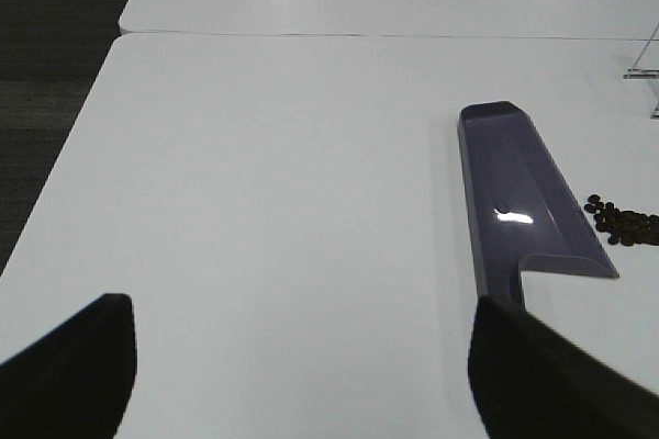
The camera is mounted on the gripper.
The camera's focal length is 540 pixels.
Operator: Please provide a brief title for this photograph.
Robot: White Tabletop Viewed from a Gripper
Operator: How far ahead, along the approach direction, is the dustpan at pixel (522, 200) from the gripper fingers (cm)?
Robot: 32cm
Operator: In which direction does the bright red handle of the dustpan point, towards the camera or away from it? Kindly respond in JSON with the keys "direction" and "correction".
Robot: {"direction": "towards the camera", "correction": "The handle is not bright red; it is dark greyish purple."}
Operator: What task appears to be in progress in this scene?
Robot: Apparently sweeping up small dark pieces
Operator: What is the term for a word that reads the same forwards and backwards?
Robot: Such a word is called a palindrome.
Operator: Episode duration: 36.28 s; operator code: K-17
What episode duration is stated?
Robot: 36.28 s
